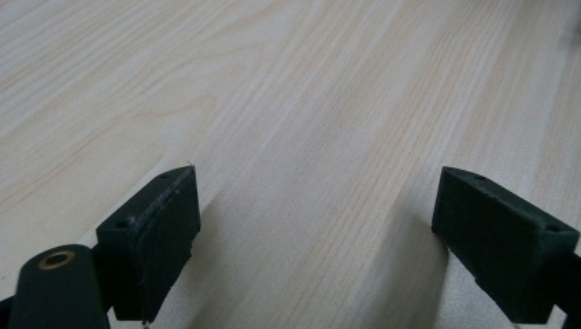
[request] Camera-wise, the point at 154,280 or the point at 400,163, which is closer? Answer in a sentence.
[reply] When the point at 154,280 and the point at 400,163 are compared by distance to the camera, the closer is the point at 154,280.
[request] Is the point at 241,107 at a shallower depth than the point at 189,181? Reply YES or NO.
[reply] NO
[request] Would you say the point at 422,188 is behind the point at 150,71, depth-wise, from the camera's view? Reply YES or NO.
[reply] NO
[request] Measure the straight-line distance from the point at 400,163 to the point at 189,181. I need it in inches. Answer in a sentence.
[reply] distance from the point at 400,163 to the point at 189,181 is roughly 3.0 inches
